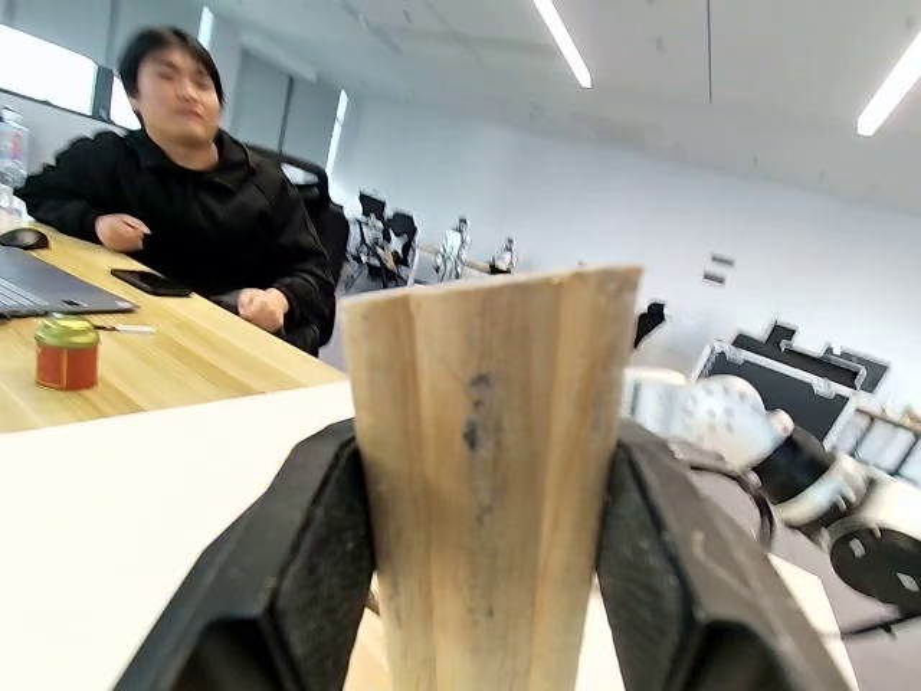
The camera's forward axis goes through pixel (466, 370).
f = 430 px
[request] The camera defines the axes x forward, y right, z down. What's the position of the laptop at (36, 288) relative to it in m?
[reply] (0.648, -0.656, -0.135)
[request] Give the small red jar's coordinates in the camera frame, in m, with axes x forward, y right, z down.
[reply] (0.442, -0.415, -0.042)
